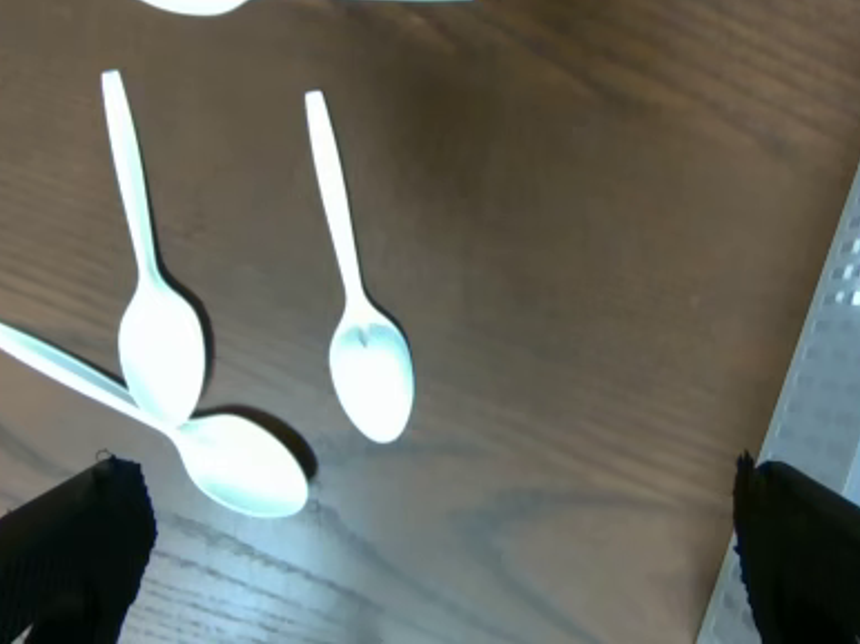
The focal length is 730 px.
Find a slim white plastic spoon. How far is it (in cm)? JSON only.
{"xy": [239, 464], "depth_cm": 32.8}
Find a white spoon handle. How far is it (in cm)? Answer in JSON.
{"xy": [114, 99], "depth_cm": 34.4}
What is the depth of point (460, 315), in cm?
34.8
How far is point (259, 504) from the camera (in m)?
0.329
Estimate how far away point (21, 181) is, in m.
0.337
